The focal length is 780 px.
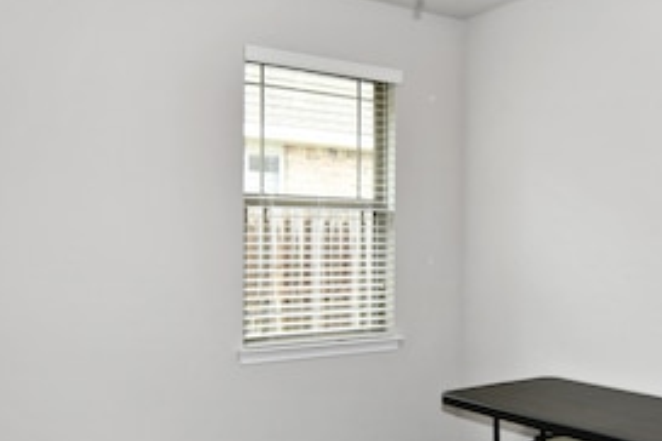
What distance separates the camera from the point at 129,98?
11.1 ft

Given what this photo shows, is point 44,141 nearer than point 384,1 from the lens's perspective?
Yes

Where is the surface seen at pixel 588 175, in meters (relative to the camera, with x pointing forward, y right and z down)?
(3.47, 1.19, -0.21)

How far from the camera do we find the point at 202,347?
11.5 ft

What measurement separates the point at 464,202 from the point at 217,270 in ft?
4.72

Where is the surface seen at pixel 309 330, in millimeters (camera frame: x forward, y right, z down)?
(3820, -91, 544)

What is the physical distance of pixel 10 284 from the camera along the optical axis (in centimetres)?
314

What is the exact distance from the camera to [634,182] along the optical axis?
3.24 m

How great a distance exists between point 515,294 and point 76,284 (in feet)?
6.71

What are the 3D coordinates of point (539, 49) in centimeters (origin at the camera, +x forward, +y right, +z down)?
(377, 104, -84)

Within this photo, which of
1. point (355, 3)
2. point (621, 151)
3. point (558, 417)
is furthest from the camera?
point (355, 3)

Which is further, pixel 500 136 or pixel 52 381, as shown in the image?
pixel 500 136

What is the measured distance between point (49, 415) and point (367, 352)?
1.48 m

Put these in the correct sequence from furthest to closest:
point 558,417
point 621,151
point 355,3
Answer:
point 355,3 → point 621,151 → point 558,417

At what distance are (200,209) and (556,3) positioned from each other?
6.33ft

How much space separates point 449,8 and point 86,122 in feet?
6.29

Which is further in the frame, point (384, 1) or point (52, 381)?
point (384, 1)

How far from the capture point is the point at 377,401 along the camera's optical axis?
3.95m

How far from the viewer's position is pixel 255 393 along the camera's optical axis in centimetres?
363

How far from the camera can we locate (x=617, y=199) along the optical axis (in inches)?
131

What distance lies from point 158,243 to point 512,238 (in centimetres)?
172

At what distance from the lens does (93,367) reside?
328cm

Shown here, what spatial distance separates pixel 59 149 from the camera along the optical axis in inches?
128
